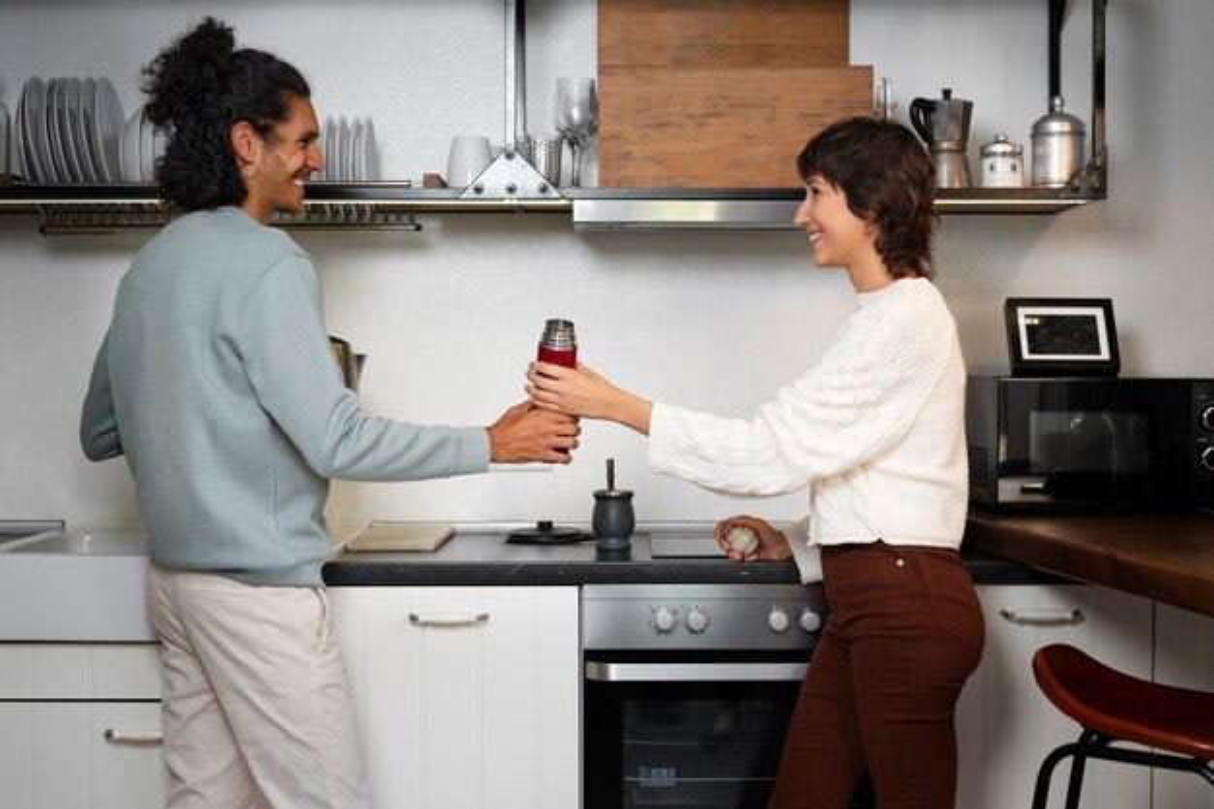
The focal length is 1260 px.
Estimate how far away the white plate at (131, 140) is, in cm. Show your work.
Edges: (136, 108), (134, 183)
Physical size ~ 16.7 cm
Apparent size = sqrt((136 - 134)**2 + (183 - 108)**2) = 75 px
Depth = focal length * physical size / apparent size = 1260 * 16.7 / 75 = 280.6 cm
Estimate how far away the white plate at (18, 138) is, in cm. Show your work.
Edges: (16, 102), (25, 181)
Physical size ~ 18.2 cm
Apparent size = sqrt((25 - 16)**2 + (181 - 102)**2) = 80 px
Depth = focal length * physical size / apparent size = 1260 * 18.2 / 80 = 286.6 cm
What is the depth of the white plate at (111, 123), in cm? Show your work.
Edges: (107, 78), (113, 182)
Physical size ~ 23.9 cm
Apparent size = sqrt((113 - 107)**2 + (182 - 78)**2) = 104 px
Depth = focal length * physical size / apparent size = 1260 * 23.9 / 104 = 289.6 cm
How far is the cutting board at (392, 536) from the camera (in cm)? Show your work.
Edges: (352, 538), (452, 537)
Physical size ~ 21.8 cm
Apparent size = sqrt((452 - 352)**2 + (538 - 537)**2) = 100 px
Depth = focal length * physical size / apparent size = 1260 * 21.8 / 100 = 274.7 cm
